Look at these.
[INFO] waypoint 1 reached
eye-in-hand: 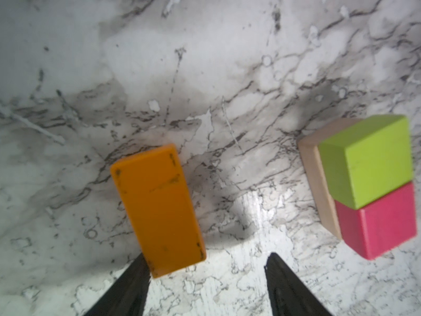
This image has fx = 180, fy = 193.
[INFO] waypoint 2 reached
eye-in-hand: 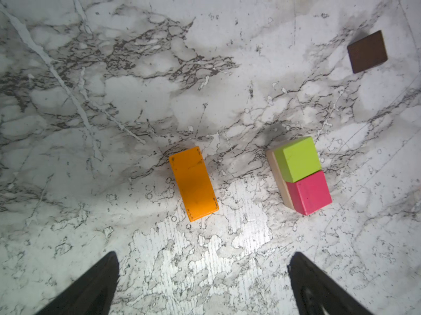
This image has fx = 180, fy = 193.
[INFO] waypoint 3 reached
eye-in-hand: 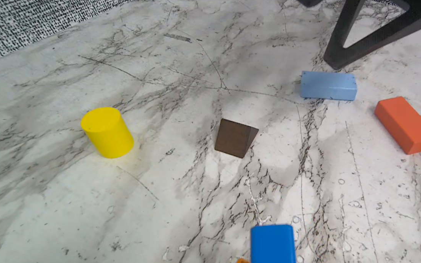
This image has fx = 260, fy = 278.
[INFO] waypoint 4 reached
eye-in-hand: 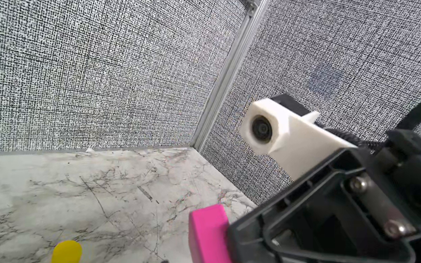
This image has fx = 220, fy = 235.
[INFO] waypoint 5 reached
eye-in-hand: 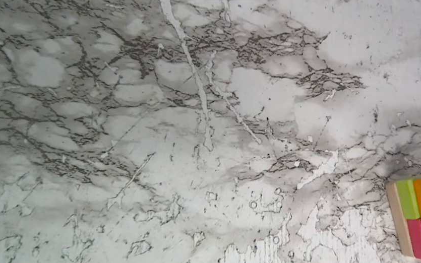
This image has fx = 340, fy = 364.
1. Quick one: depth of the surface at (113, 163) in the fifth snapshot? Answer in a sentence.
I'd estimate 25.5 cm.
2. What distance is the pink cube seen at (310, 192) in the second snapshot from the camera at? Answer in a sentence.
I'd estimate 15.9 cm.
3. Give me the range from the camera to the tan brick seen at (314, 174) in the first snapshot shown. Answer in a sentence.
That's 9.8 cm.
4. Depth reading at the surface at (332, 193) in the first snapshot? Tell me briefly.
Estimated at 9.1 cm.
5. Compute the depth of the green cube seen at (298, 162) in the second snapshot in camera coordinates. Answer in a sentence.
Its depth is about 15.7 cm.
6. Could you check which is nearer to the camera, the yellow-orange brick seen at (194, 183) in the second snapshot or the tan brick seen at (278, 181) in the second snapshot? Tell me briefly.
The yellow-orange brick, it seems.
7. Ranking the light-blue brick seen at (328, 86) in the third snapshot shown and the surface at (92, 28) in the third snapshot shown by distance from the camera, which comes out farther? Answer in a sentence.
It's the surface at (92, 28) in the third snapshot shown.
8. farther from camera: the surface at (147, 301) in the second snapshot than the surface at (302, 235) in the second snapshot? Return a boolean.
False
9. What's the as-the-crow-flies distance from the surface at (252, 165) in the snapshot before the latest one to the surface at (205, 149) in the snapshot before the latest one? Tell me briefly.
Roughly 18.6 cm.
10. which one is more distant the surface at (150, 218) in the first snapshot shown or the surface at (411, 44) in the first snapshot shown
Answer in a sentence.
The surface at (411, 44) in the first snapshot shown sits farther back.
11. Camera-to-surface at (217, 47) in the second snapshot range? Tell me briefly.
17.4 cm or so.
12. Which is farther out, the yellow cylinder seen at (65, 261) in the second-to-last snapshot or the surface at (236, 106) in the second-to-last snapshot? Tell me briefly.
Looks like the surface at (236, 106) in the second-to-last snapshot.
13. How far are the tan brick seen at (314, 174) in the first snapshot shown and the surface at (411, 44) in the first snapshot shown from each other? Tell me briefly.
approx 8.7 cm
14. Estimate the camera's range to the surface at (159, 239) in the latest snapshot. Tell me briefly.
About 24.8 cm.
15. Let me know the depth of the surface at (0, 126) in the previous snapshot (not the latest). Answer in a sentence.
Its depth is about 38.7 cm.
